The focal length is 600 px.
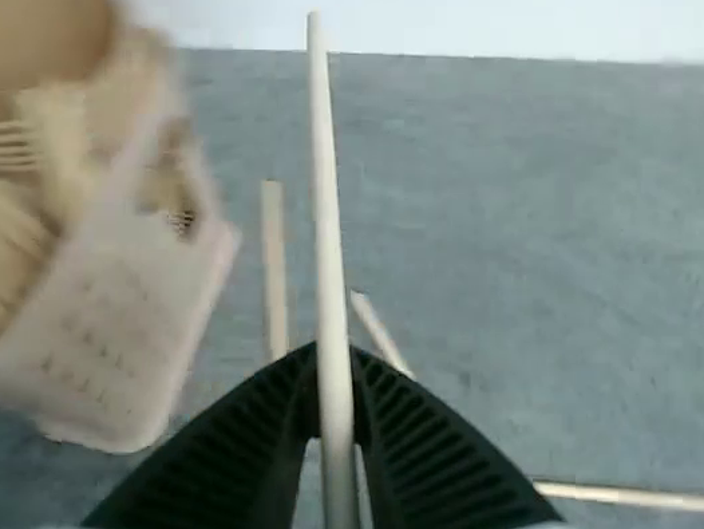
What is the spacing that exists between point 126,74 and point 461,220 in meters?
0.218

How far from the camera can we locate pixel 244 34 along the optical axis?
436 millimetres

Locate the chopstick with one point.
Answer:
(323, 176)

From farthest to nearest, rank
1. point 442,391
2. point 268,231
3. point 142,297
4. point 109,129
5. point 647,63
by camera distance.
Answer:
point 647,63, point 268,231, point 442,391, point 142,297, point 109,129

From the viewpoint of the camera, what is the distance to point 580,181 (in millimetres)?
385

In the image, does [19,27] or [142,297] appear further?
[142,297]

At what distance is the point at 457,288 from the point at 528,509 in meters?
0.275

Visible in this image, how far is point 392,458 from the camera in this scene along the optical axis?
95mm

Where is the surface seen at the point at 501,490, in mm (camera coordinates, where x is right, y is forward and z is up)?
(21, 87, -32)

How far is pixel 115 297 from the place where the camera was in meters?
0.256

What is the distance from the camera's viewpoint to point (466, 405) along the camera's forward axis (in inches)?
12.78

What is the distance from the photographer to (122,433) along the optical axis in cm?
30.4

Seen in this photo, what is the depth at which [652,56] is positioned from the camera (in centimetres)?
43.1

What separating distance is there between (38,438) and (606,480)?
11.46 inches

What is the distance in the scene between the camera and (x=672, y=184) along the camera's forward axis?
0.382m

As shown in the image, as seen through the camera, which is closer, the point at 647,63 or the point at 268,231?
the point at 268,231

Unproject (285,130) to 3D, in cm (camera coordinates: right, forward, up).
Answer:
(-4.5, 41.0, 9.1)

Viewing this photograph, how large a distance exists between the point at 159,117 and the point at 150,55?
25 millimetres
